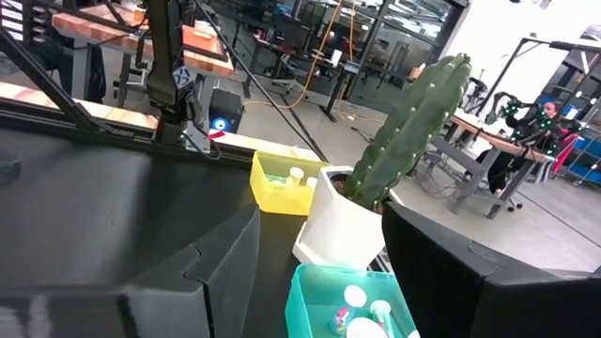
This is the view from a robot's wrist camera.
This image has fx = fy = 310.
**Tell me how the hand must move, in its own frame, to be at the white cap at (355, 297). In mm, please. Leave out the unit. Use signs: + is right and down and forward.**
+57, +215, +188

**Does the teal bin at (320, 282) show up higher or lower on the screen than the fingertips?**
lower

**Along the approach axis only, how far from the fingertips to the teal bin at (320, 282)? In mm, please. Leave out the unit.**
217

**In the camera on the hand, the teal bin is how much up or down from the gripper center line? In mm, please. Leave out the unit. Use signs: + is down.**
+218

